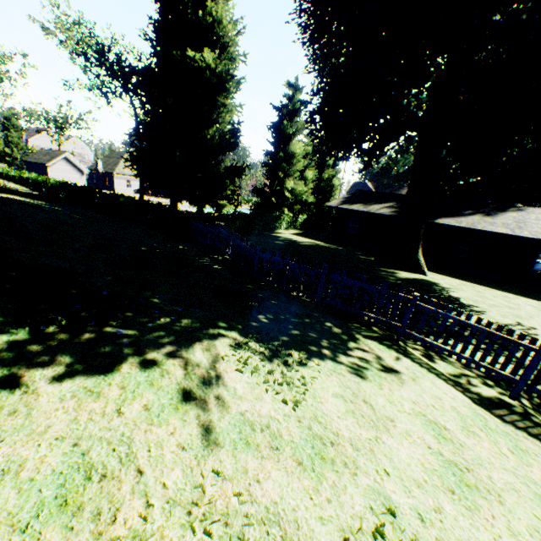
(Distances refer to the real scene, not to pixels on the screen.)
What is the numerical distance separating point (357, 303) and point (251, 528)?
242 inches

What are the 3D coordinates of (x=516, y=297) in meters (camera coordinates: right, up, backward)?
(15.13, -1.69, -16.61)

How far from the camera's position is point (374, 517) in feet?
8.64

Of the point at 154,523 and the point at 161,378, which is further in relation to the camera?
the point at 161,378

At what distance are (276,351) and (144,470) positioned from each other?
9.45ft

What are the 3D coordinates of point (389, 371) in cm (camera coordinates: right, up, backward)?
(239, -203, -545)

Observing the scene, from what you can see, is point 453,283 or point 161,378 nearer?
point 161,378

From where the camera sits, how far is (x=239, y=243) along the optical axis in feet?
35.5

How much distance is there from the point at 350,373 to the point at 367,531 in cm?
259

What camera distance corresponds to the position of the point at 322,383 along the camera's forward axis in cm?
445

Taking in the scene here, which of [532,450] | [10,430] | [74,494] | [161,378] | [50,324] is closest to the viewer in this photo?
[74,494]

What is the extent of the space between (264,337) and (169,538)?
3.48 meters

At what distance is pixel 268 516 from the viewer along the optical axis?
7.90 ft

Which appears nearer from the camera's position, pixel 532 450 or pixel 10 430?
pixel 10 430

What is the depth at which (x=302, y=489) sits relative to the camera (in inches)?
107

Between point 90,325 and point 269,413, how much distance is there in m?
3.10

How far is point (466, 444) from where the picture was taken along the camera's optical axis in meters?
4.14

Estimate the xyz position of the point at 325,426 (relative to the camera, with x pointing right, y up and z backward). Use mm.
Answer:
(736, -2073, -3596)

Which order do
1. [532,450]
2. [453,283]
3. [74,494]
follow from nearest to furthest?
[74,494]
[532,450]
[453,283]

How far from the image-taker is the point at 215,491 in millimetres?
2482

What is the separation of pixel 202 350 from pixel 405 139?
2539 centimetres

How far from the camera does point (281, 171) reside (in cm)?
3166

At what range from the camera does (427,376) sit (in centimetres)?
576
